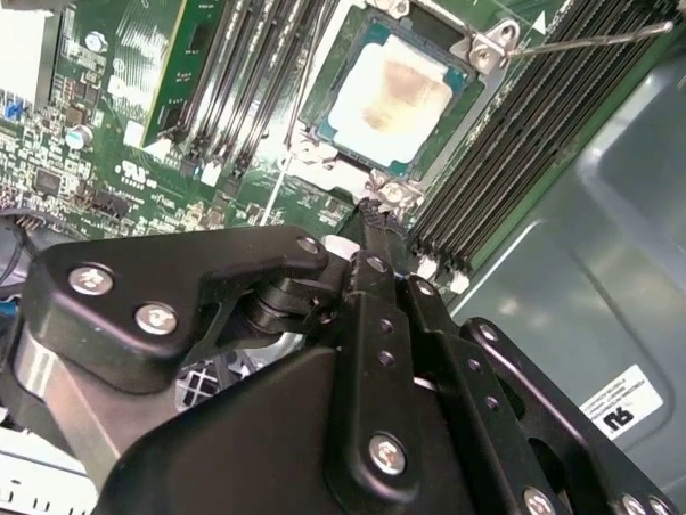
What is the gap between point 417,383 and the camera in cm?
9.3

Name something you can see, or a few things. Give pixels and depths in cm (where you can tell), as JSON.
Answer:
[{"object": "cpu", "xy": [388, 100], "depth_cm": 19.2}, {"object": "thin locking lever", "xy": [593, 42]}]

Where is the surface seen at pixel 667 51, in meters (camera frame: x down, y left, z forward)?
(-0.085, -0.134, 0.186)

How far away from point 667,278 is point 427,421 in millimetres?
116

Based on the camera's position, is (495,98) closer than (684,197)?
No

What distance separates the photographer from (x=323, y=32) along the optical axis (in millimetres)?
183

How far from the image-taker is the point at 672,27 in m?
0.178

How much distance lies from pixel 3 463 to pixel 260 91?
0.222 m

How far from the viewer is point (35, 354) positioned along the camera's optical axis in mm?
67

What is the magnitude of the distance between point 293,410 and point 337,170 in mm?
157

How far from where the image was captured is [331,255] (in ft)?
0.420

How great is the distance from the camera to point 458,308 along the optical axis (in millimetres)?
257

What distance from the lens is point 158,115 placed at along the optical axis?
175 mm

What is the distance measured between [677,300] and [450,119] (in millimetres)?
113

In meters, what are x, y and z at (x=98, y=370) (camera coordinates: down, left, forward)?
(0.017, 0.036, 0.066)

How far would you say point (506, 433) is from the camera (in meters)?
0.078

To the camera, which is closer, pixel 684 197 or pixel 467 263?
pixel 684 197

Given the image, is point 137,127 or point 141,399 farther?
point 137,127
